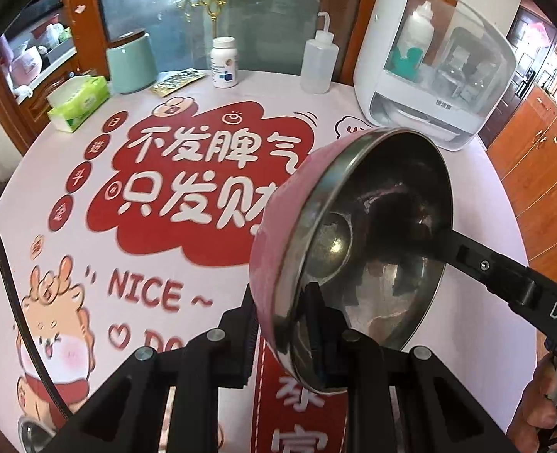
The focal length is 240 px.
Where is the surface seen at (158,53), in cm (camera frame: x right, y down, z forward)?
(-29.3, -42.5, 41.0)

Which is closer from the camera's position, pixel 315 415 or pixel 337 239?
pixel 337 239

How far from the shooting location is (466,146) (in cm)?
40.7

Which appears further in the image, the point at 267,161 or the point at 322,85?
the point at 322,85

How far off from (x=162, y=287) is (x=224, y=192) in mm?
134

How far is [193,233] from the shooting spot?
254 mm

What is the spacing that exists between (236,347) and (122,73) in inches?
21.78

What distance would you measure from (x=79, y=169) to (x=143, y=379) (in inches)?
15.78

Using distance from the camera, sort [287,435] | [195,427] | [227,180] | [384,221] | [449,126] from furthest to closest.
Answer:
[449,126] → [227,180] → [287,435] → [384,221] → [195,427]

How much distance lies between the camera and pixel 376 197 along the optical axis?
0.135 metres

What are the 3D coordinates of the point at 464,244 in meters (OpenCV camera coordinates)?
(0.104, 0.009, 0.102)

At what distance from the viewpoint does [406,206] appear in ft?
0.430

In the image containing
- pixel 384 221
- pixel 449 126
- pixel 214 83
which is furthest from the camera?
pixel 214 83

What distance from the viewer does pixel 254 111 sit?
36.5 cm

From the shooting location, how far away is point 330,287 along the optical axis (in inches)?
5.78

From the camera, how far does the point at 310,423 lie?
0.554 feet

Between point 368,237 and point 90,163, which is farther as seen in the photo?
point 90,163

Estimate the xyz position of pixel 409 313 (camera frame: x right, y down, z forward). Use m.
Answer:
(0.095, 0.062, 0.145)

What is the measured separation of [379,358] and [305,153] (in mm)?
302

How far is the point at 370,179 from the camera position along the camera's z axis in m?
0.128

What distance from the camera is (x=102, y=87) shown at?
347mm

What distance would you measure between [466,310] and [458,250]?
8.73 inches

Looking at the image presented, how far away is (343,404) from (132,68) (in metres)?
0.649
